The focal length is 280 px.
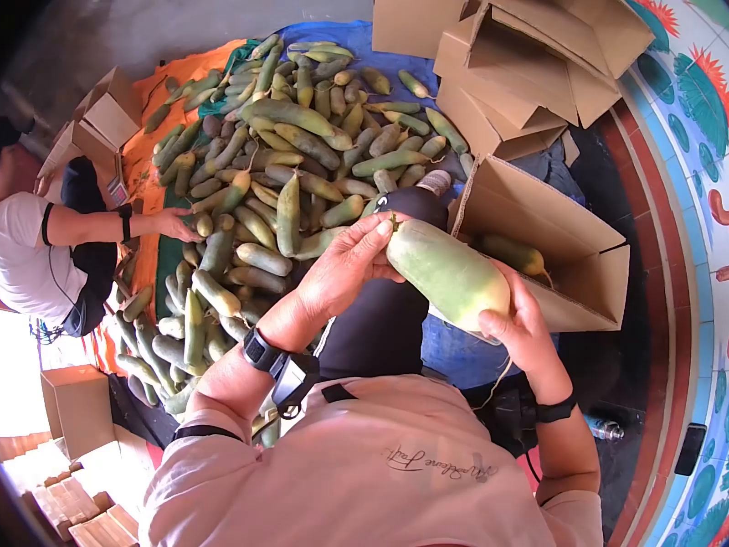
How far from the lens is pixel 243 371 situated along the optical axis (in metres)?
0.281

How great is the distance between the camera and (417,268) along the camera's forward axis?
0.261 meters

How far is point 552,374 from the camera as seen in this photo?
0.231 meters

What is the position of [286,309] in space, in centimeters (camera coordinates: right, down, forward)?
(-8.0, 3.7, 27.9)

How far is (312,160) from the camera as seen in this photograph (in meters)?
0.781

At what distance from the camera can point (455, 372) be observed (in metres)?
0.765

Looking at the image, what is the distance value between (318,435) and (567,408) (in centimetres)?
26.9

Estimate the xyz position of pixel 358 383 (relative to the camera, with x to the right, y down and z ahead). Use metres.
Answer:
(-0.011, 0.158, 0.385)

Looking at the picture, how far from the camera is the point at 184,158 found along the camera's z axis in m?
0.818

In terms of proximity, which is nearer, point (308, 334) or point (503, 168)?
point (308, 334)

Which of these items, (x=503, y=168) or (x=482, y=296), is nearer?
(x=482, y=296)

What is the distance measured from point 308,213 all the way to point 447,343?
542mm

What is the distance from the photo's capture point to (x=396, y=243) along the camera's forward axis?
0.264 meters

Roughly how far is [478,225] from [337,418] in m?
0.574

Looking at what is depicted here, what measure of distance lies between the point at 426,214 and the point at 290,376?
28.1 centimetres

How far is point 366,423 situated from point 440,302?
5.59 inches

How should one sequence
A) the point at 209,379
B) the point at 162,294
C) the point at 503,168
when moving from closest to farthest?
the point at 209,379, the point at 503,168, the point at 162,294

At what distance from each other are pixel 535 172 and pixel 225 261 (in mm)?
1115

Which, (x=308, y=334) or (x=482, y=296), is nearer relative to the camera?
(x=482, y=296)

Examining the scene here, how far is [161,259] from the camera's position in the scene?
0.836 m

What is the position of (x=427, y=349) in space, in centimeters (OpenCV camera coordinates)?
(17.9, 22.1, 78.0)

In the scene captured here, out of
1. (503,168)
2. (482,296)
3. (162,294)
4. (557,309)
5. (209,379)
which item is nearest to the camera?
(482,296)

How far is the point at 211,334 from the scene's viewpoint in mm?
651
